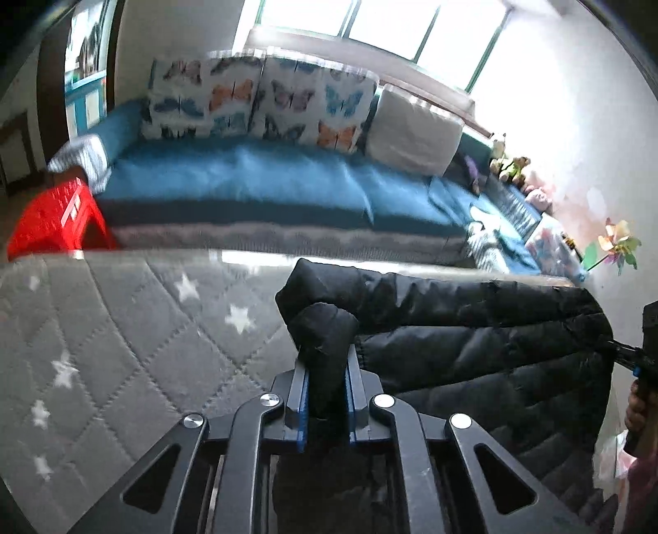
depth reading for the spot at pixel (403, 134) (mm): 1277
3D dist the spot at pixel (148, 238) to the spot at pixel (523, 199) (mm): 2230
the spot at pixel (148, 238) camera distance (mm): 825
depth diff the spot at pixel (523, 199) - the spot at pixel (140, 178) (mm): 595
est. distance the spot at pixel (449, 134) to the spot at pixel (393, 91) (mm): 460
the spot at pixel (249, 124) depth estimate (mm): 1132
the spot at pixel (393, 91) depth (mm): 1126
